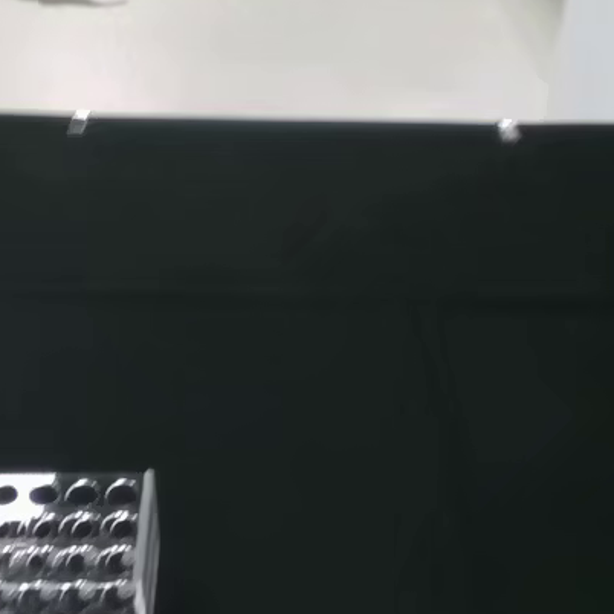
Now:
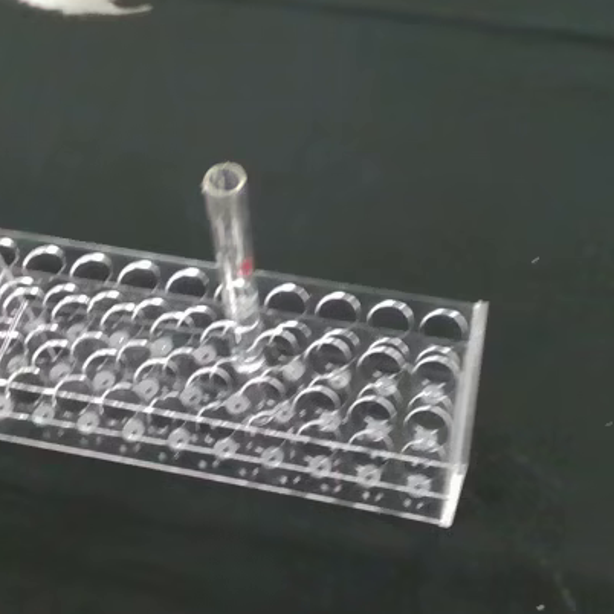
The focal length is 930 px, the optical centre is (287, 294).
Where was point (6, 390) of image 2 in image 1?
out of view
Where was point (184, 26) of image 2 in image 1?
out of view
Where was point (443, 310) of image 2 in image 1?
[123, 481]
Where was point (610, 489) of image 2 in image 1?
[262, 599]
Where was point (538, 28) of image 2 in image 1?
[196, 286]
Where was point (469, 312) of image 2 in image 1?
[141, 478]
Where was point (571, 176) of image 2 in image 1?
[225, 385]
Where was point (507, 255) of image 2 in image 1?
[182, 446]
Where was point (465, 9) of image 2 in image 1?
[142, 278]
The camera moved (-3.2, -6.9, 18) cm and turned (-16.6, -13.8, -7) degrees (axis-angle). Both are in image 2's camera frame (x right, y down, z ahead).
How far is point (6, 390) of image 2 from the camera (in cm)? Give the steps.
In image 1: out of view, so can't triangulate
Depth ≈ 48.7 cm
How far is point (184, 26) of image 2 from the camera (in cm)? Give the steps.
In image 1: out of view, so can't triangulate
Depth ≈ 64.2 cm
